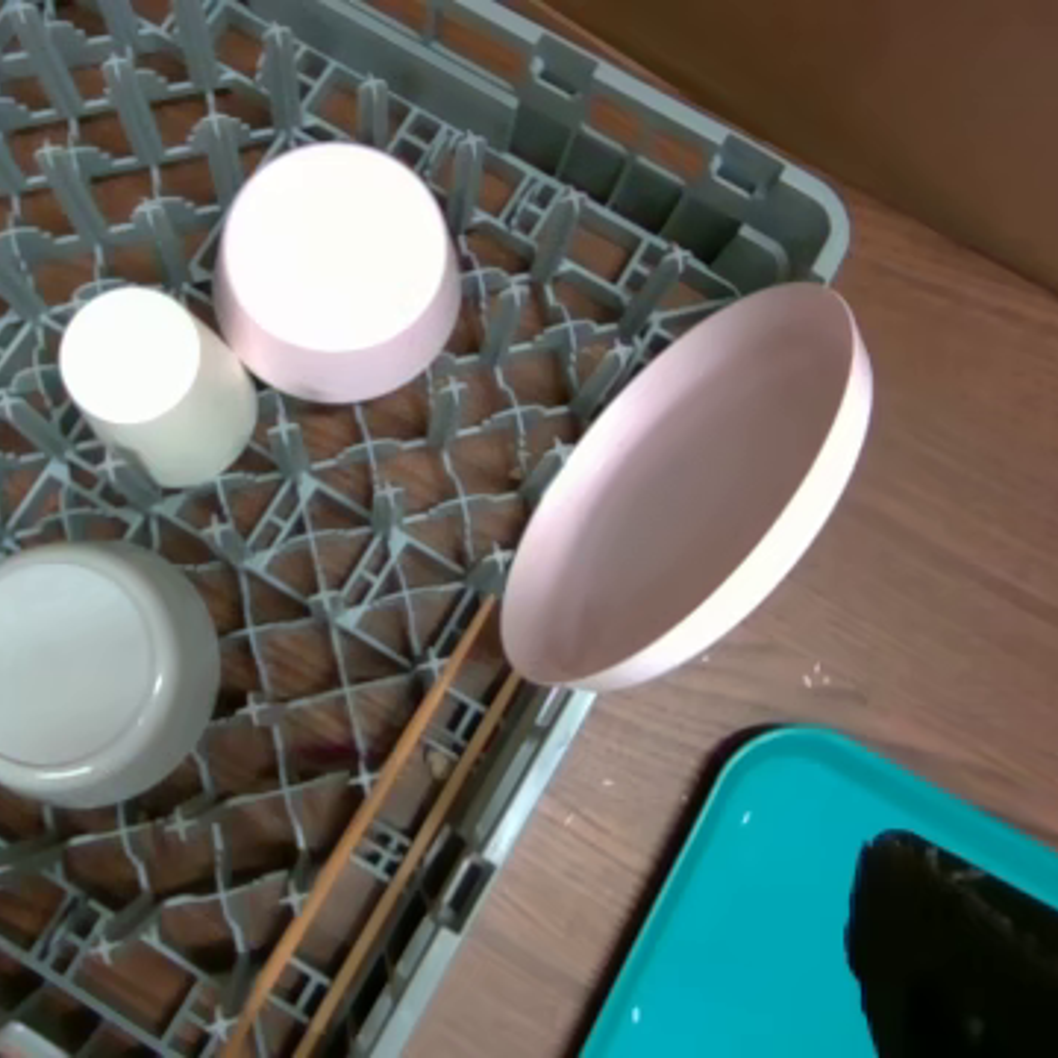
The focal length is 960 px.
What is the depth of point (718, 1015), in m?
0.450
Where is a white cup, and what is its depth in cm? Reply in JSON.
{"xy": [80, 648], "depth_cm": 37.7}
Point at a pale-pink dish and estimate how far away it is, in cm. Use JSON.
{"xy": [680, 515], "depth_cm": 38.8}
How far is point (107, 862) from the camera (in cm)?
44.4
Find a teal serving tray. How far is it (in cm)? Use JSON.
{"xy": [733, 985], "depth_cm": 45.2}
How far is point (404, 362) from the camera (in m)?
0.435
